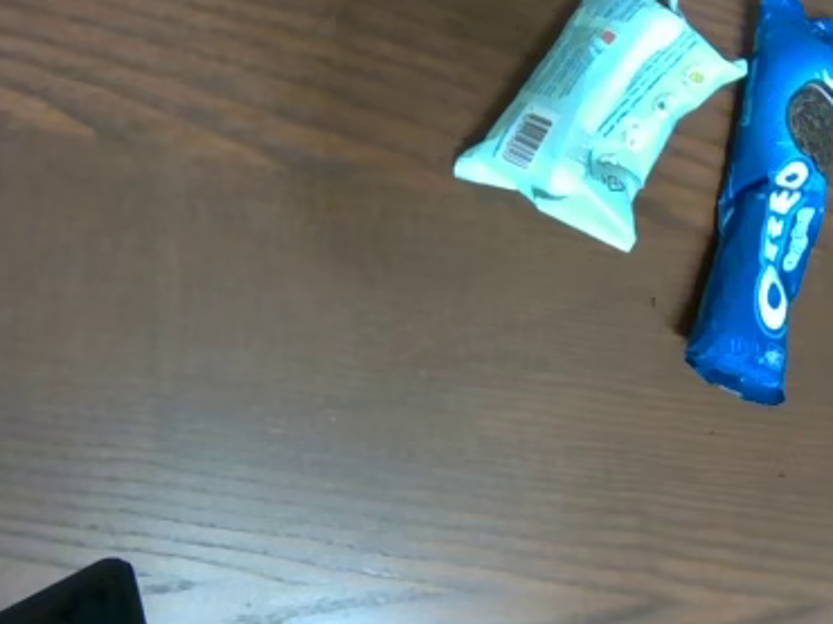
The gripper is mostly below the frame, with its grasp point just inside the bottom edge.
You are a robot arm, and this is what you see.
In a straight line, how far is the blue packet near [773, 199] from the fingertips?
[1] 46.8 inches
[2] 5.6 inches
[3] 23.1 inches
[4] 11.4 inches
[4]
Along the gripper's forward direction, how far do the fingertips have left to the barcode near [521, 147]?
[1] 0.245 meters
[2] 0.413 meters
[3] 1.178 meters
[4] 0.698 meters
[1]
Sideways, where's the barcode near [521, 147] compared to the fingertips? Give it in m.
right: 0.015 meters
